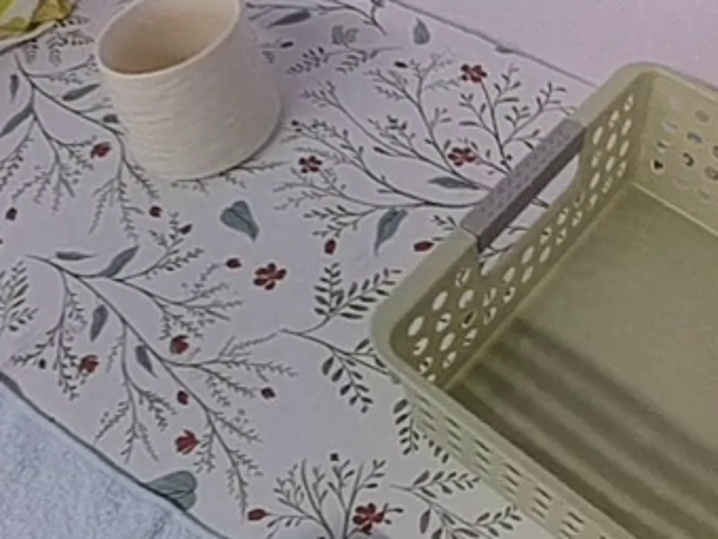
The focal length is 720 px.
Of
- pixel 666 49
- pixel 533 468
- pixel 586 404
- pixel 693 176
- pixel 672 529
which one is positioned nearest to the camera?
pixel 533 468

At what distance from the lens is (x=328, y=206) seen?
1.337ft

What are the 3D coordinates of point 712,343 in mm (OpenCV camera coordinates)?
(175, 35, 326)

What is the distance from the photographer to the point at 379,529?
0.301 meters

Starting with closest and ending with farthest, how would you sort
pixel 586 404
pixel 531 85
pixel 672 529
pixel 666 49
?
pixel 672 529
pixel 586 404
pixel 666 49
pixel 531 85

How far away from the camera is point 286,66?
1.591 feet

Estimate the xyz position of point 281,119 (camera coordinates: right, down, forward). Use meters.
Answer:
(-0.049, -0.096, 0.454)

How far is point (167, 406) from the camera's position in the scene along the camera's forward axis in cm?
34.8

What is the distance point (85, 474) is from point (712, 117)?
0.355 m

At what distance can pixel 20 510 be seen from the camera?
1.064ft

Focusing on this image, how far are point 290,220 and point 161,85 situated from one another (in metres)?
0.104

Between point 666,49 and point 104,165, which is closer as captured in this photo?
point 666,49

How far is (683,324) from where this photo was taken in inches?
13.15

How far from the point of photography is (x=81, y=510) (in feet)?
1.052

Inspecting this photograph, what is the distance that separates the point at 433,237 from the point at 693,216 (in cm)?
14.5

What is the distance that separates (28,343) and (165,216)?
0.111 meters

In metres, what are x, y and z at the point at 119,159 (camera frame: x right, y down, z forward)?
(-0.158, -0.073, 0.456)

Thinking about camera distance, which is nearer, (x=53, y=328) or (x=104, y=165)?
(x=53, y=328)

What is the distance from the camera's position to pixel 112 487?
325 mm

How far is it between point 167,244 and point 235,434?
129 mm

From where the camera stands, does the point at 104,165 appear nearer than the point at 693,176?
No

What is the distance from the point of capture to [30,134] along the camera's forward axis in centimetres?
48.7

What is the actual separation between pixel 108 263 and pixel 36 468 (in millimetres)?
128
